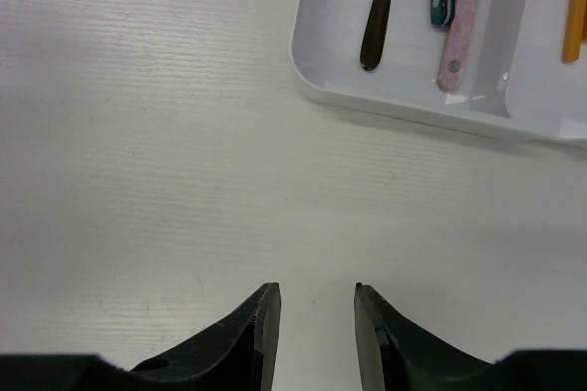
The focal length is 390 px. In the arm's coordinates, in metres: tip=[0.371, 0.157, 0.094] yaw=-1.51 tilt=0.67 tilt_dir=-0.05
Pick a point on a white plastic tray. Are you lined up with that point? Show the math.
White plastic tray: at (516, 94)
Going straight down, the gripper lands at: (305, 245)
Offset right in the image ≈ 0.121 m
Offset up in the image ≈ 0.086 m
Image right, in the arm's axes = (cos(yaw), sin(yaw)) = (cos(-1.51), sin(-1.51)) = (0.061, -0.998)
Image up, in the arm's axes = (-sin(yaw), cos(yaw)) = (0.998, 0.061)
Move = offset right * image right + offset up * image up = 0.121 * (0.061, -0.998) + 0.086 * (0.998, 0.061) = (0.093, -0.116) m
New position = tip + move = (0.371, 0.157) + (0.093, -0.116) = (0.464, 0.041) m
Distance to move = sqrt(0.093^2 + (-0.116)^2) = 0.149 m
Lined up (within 0.02 m)? 0.149 >= 0.02, so no
